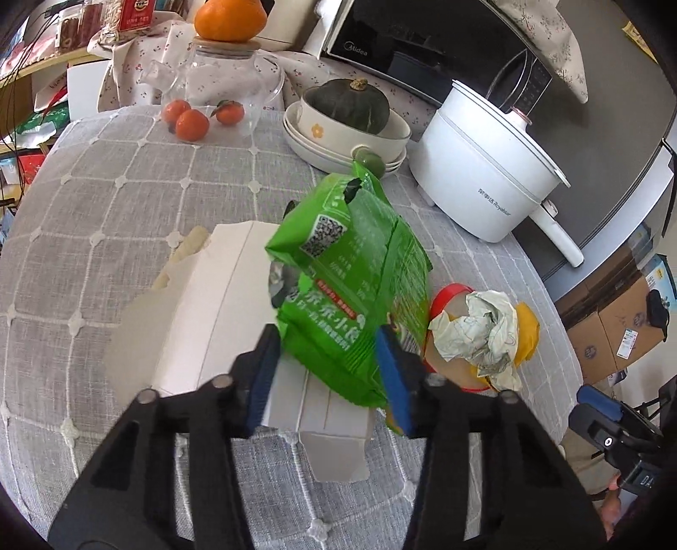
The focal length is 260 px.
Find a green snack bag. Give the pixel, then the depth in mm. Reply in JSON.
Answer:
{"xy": [351, 275], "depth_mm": 117}

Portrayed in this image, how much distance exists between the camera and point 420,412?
0.066 meters

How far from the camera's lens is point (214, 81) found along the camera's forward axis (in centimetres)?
22.6

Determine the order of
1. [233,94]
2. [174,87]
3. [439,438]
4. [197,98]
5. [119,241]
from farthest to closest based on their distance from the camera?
[233,94] > [197,98] > [174,87] > [119,241] > [439,438]

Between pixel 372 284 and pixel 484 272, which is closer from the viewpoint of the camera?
pixel 372 284

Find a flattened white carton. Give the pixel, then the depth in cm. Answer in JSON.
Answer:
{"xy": [199, 322], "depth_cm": 12.3}

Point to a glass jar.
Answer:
(220, 72)

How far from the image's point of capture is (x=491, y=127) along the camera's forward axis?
0.771ft

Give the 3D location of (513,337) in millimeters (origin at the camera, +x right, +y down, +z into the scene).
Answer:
(131, 49, 145)

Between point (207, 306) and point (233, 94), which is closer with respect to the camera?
point (207, 306)

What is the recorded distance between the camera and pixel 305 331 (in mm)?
103

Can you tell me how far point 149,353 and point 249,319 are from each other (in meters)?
0.069

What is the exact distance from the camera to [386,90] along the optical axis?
1.271 feet

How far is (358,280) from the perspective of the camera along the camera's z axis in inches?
4.71

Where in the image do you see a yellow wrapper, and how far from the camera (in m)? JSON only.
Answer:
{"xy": [529, 330], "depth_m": 0.178}

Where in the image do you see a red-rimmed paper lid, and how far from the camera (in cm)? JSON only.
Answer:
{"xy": [449, 296], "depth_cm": 20.5}

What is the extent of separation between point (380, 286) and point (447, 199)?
0.258m

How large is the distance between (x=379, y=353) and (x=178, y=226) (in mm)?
176

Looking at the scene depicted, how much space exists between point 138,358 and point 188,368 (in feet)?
0.143

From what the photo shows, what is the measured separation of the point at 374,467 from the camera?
0.133 m

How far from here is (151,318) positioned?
132mm

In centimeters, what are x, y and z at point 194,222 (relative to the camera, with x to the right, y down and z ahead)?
(-11.0, -3.7, 19.2)
